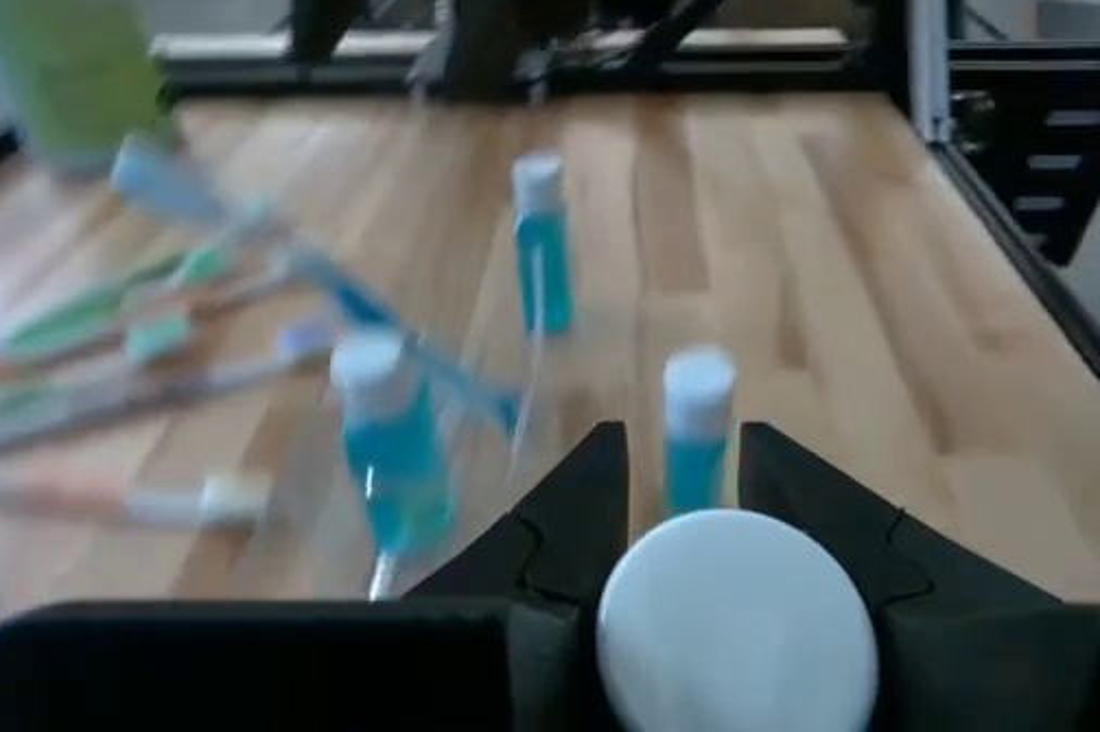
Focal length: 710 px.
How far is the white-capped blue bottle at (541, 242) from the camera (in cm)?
39.6
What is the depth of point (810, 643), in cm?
6.1
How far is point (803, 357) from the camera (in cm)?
43.0
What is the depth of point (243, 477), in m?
0.375
